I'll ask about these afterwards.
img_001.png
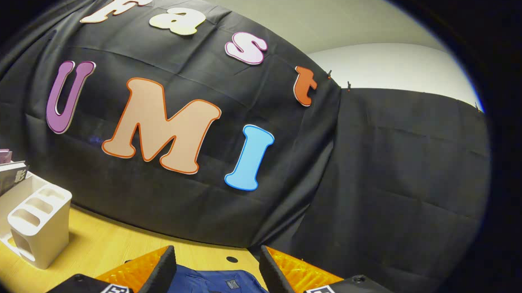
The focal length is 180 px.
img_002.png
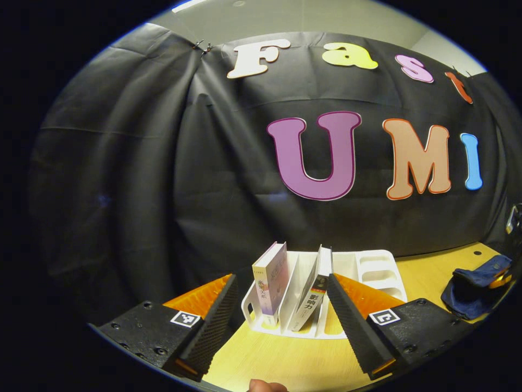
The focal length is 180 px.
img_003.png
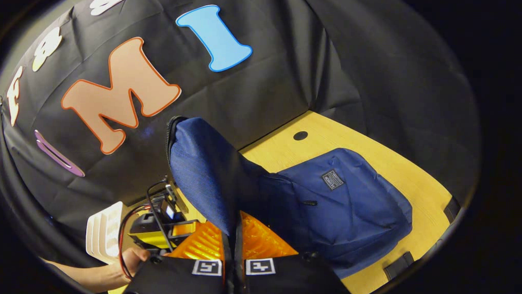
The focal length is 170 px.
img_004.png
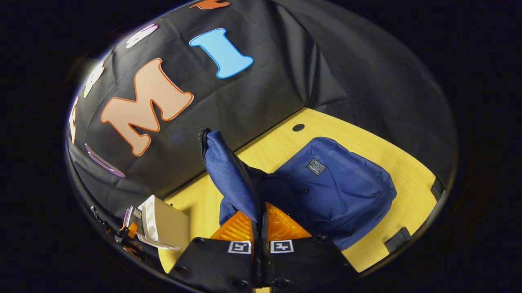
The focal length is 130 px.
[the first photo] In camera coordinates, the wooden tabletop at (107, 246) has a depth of 31.4cm.
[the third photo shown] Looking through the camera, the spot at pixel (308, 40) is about 50.1cm away.
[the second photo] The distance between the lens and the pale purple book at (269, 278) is 31.8cm.
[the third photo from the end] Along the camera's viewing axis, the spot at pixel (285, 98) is 51.1cm out.
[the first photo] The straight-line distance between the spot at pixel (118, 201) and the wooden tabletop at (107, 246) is 19.6cm.
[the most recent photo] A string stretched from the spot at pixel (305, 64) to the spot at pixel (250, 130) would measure 43.6cm.
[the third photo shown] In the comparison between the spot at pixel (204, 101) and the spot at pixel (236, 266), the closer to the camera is the spot at pixel (236, 266).
